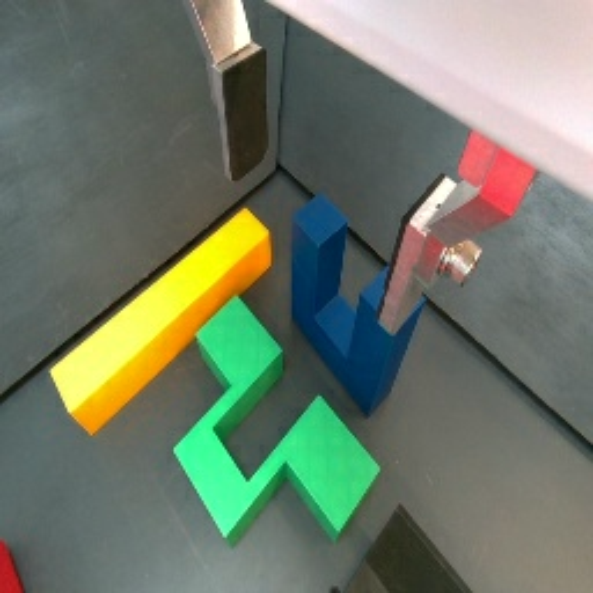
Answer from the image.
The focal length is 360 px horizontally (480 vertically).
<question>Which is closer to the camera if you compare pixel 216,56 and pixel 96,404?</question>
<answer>Pixel 216,56</answer>
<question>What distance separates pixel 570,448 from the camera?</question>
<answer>0.289 meters</answer>
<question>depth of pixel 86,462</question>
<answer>0.285 meters</answer>
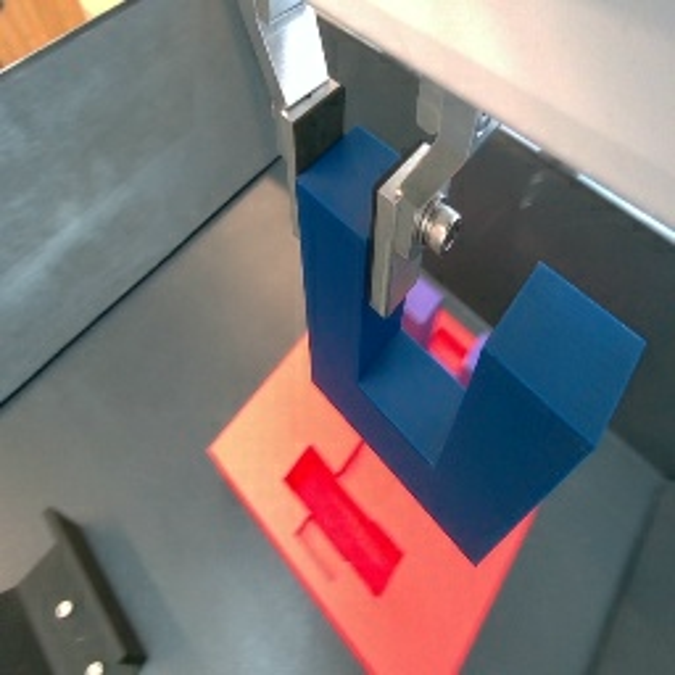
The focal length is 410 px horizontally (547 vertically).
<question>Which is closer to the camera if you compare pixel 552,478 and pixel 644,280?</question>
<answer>Pixel 552,478</answer>
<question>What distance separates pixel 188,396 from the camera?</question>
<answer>0.438 meters</answer>
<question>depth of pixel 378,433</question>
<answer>0.183 meters</answer>
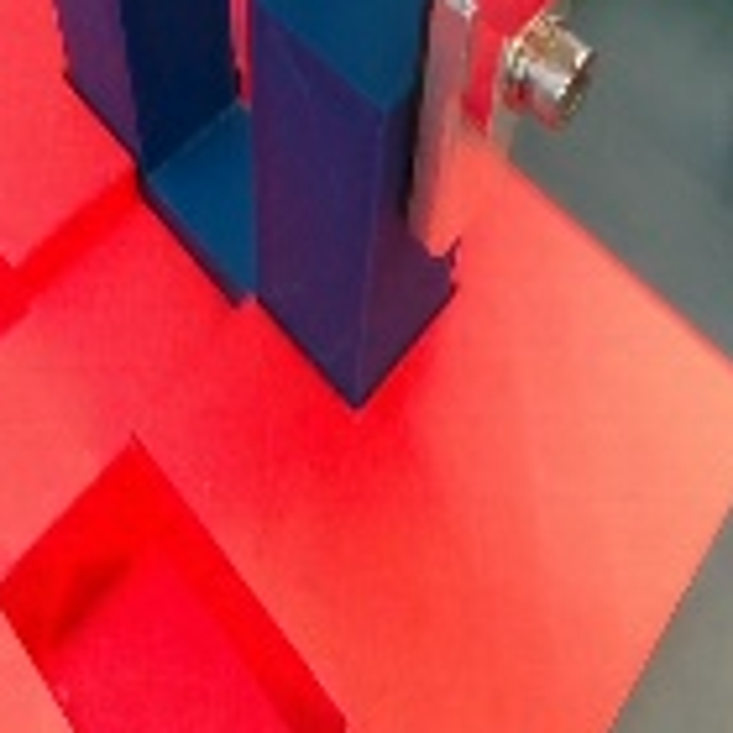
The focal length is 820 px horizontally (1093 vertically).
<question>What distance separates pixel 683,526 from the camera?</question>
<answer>0.163 meters</answer>
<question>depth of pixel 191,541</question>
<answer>0.171 meters</answer>
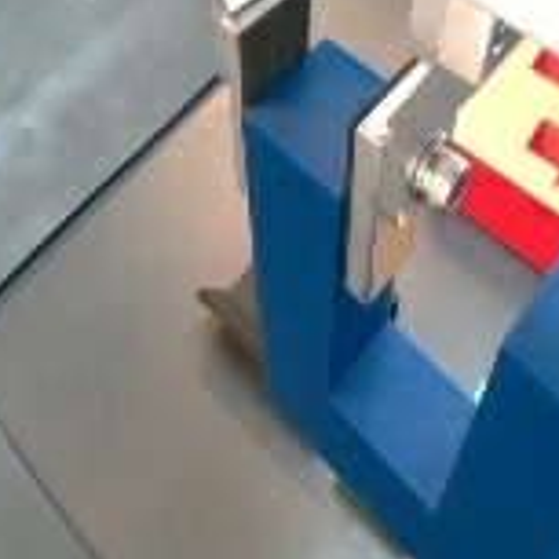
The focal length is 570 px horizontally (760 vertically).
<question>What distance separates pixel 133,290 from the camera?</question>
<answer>0.470 meters</answer>
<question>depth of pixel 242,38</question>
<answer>0.128 meters</answer>
